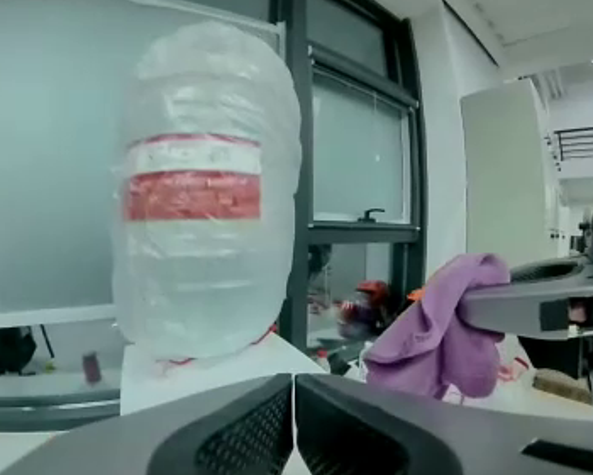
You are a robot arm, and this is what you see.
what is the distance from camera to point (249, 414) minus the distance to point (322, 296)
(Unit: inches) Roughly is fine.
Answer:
Estimated -59 inches.
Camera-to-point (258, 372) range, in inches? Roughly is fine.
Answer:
Approximately 13 inches.
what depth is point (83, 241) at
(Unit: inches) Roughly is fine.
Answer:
About 27 inches.
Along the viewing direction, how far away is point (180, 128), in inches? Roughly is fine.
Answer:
Approximately 10 inches.
